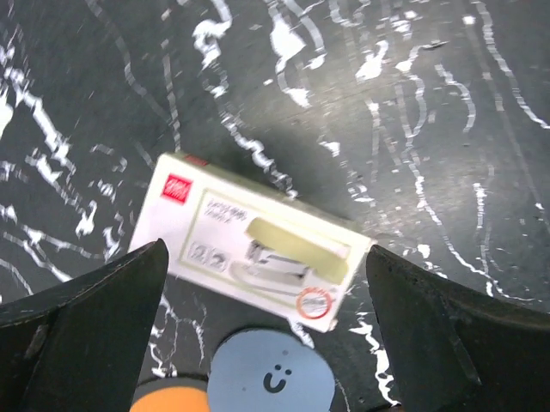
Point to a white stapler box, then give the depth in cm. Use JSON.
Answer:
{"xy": [249, 245], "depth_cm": 16.7}

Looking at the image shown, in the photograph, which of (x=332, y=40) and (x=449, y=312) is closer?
(x=449, y=312)

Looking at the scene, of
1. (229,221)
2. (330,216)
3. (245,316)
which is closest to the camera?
(229,221)

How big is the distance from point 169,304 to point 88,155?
103mm

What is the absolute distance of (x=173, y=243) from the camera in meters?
0.168

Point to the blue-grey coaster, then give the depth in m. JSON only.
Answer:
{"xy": [271, 378], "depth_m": 0.218}

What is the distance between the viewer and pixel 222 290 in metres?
0.171

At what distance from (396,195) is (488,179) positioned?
0.173 ft

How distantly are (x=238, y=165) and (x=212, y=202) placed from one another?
0.128 feet

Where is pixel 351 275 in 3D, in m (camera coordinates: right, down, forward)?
(0.041, 0.033, 0.168)

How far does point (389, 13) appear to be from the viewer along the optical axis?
0.581ft

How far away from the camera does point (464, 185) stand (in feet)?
0.631

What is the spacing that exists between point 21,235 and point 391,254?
0.216 meters

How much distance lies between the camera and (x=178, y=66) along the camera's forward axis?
0.186 meters

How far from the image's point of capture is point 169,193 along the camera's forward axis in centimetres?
16.4

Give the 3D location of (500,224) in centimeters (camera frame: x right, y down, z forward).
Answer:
(13.6, 1.0, 19.6)

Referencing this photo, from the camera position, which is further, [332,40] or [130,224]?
[130,224]

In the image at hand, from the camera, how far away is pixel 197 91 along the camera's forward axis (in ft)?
0.617

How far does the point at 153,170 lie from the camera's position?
0.197 meters
